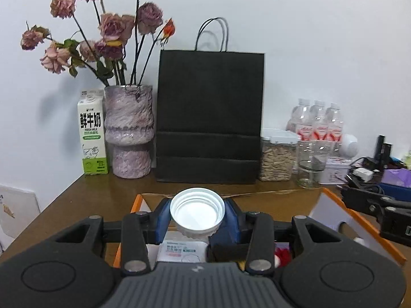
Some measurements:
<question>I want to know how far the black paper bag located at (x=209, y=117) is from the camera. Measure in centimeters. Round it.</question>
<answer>The depth is 51 cm.</answer>
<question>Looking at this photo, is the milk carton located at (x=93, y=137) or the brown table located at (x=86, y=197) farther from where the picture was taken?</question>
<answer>the milk carton</answer>
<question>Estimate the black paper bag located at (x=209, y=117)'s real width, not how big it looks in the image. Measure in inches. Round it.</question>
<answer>I'd say 10 in.</answer>
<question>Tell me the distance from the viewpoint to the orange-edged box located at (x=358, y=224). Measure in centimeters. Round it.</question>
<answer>Roughly 24 cm from the viewpoint.</answer>
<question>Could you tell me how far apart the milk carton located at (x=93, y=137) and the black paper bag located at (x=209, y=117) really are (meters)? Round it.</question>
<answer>It comes to 0.32 m.</answer>
